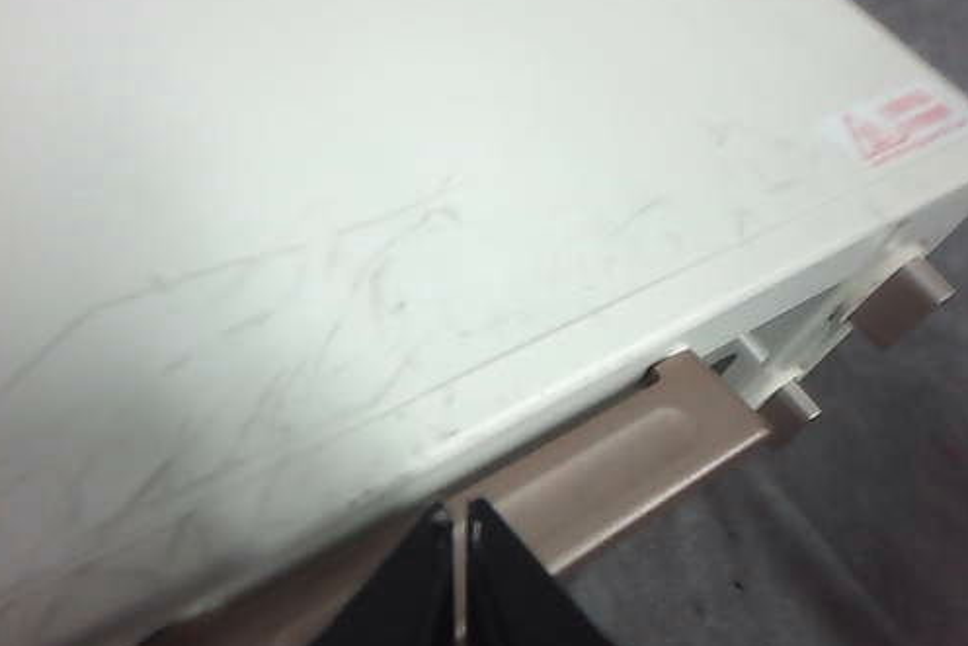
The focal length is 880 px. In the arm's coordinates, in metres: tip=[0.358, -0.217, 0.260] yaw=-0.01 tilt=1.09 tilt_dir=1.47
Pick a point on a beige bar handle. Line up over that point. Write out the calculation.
Beige bar handle: at (609, 469)
Spot straight below the gripper: (437, 560)
Offset right in the image ≈ 0.038 m
Offset up in the image ≈ 0.029 m
Image right, in the arm's axes = (cos(yaw), sin(yaw)) = (cos(-0.01), sin(-0.01)) = (1.000, -0.010)
Image up, in the arm's axes = (-sin(yaw), cos(yaw)) = (0.010, 1.000)
Move = offset right × image right + offset up × image up = 0.038 × (1.000, -0.010) + 0.029 × (0.010, 1.000) = (0.038, 0.029) m
Goal = tip + move = (0.358, -0.217) + (0.038, 0.029) = (0.396, -0.188) m
Length of the move = √(0.038² + 0.029²) = 0.048 m
Already lined up (within 0.02 m)? 0.048 ≥ 0.02, so no
